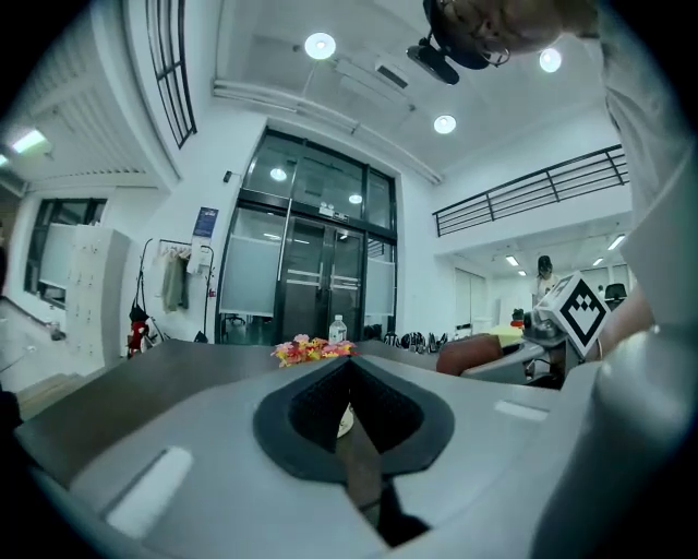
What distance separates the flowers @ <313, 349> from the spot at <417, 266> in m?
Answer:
3.78
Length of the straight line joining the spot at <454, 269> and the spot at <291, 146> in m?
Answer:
5.34
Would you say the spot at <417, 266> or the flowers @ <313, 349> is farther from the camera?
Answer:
spot at <417, 266>
